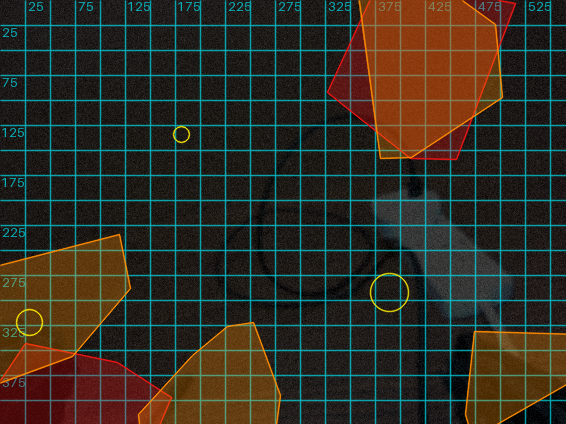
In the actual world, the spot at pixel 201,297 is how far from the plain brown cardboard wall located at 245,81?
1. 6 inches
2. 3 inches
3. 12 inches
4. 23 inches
3.
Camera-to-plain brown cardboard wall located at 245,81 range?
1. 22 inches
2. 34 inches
1.
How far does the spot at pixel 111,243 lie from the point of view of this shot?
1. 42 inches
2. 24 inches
2.
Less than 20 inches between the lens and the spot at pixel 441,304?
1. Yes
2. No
1.
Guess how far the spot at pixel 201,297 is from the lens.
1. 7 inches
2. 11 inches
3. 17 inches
3.
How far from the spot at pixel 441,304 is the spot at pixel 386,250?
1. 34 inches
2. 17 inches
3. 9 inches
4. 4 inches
4.
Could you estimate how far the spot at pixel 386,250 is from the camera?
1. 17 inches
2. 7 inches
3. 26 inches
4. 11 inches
1.
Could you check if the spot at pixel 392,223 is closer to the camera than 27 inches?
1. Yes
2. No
1.
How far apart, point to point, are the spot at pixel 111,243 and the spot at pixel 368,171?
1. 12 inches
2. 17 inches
2.
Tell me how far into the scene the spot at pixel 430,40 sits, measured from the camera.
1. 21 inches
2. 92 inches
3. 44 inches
1.
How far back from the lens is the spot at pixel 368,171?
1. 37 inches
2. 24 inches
2.
